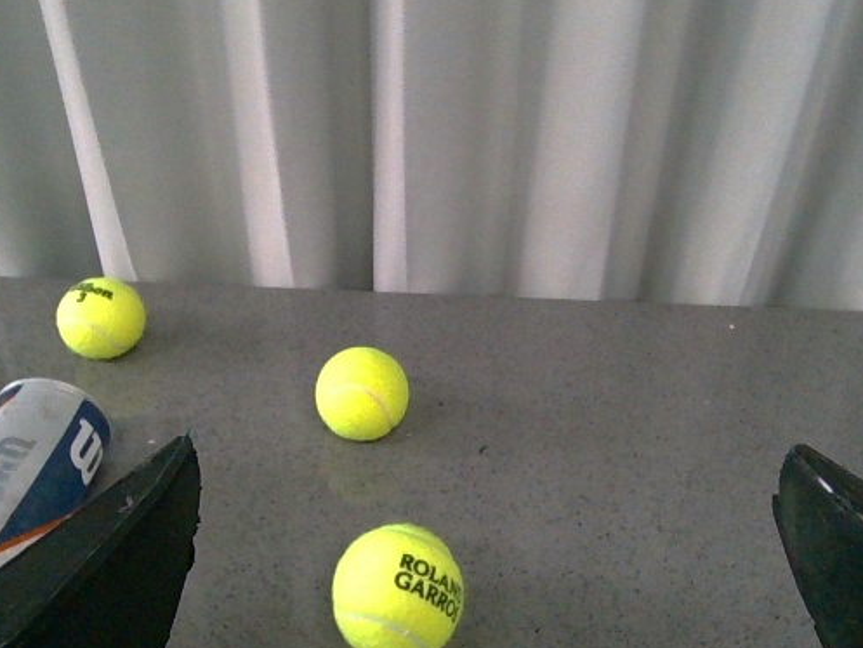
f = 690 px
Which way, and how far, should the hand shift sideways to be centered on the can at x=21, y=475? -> left by 23.7 cm
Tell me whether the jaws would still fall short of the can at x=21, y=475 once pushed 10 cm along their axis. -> yes
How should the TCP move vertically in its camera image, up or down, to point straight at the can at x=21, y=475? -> down
